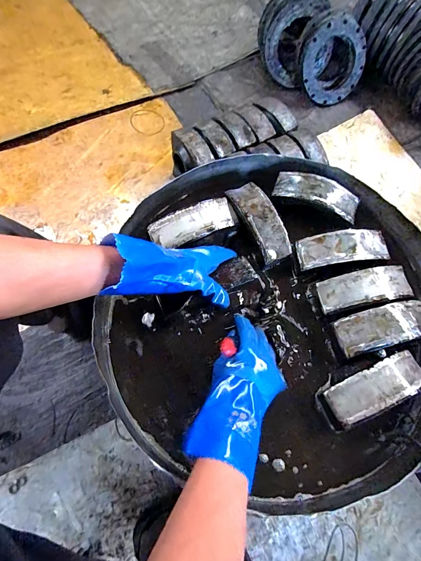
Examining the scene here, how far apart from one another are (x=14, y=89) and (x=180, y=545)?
1.447 metres

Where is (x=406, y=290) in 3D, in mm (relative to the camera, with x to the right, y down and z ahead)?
(327, 18, 498)

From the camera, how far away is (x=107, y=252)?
0.399 m

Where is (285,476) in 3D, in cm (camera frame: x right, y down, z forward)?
(11.1, 28.9, 42.9)

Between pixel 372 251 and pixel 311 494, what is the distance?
39.4cm

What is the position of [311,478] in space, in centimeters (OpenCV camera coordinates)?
(15.0, 29.3, 43.0)

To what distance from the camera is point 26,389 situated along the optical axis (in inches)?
29.51

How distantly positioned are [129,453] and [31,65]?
1392 millimetres

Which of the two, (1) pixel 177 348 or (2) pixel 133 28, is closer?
(1) pixel 177 348

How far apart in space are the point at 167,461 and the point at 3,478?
0.522m

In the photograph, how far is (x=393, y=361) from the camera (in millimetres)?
447

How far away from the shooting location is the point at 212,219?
1.708 ft

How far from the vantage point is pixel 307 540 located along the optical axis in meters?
0.685

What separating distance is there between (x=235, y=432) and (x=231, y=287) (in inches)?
9.04

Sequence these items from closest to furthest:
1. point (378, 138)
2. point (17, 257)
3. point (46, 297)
point (17, 257) < point (46, 297) < point (378, 138)

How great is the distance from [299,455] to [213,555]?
0.241m

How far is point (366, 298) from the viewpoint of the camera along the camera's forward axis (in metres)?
0.484

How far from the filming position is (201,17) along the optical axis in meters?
1.307

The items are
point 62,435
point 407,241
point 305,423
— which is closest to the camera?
point 305,423

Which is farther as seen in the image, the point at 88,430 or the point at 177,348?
the point at 88,430

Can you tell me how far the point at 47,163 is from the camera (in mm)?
1023

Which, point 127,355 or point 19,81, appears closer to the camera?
point 127,355

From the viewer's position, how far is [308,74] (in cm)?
110.4
